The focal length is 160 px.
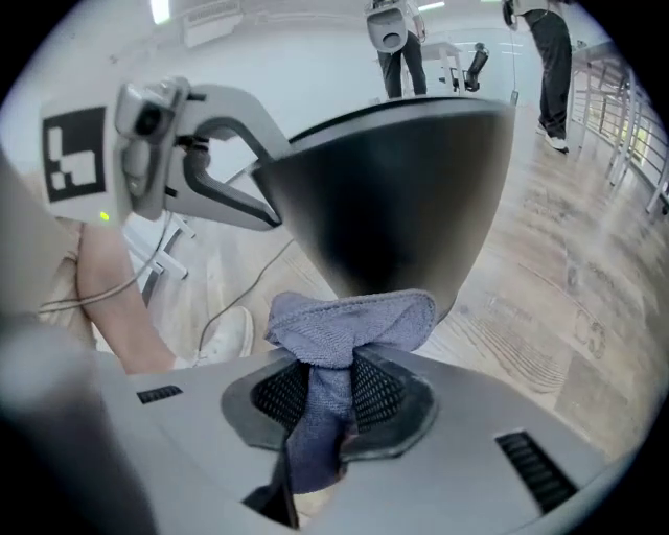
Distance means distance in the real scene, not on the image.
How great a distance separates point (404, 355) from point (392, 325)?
23 millimetres

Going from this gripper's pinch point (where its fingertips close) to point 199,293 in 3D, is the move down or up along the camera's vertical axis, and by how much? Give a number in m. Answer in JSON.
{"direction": "down", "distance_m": 0.058}

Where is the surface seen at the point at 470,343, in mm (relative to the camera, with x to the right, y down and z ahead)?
(201, 115, 175)

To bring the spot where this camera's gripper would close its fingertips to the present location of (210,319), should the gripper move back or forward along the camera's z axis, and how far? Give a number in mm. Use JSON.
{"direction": "forward", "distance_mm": 288}

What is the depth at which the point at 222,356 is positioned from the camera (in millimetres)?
229

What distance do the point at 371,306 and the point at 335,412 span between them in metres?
0.08

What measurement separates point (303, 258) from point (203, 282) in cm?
49.1

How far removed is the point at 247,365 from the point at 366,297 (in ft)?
0.24

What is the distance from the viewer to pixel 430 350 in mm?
194

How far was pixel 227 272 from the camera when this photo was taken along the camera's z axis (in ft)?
1.66

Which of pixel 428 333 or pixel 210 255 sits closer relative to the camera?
pixel 428 333

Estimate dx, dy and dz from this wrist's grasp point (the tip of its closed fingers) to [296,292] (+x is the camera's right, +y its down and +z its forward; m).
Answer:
(-0.078, 0.007, 0.238)

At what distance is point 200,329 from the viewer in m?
0.39

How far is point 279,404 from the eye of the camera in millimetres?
62

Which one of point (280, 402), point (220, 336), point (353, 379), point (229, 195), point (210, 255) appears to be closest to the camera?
point (280, 402)

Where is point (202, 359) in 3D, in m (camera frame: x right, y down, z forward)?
(-0.226, 0.162, 0.199)

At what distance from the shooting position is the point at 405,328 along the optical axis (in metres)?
0.10

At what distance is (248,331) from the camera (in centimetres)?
30.3

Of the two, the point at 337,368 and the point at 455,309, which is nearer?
the point at 337,368

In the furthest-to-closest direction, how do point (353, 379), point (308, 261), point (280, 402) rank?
point (308, 261) > point (353, 379) > point (280, 402)

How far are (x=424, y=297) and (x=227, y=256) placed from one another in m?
0.70

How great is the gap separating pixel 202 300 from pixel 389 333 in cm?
64.6

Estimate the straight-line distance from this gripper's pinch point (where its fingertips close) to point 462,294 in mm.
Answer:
248

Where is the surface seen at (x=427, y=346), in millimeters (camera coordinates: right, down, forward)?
(137, 120, 199)

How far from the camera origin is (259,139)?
0.287ft

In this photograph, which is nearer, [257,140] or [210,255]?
[257,140]

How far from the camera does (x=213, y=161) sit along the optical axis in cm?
191.2
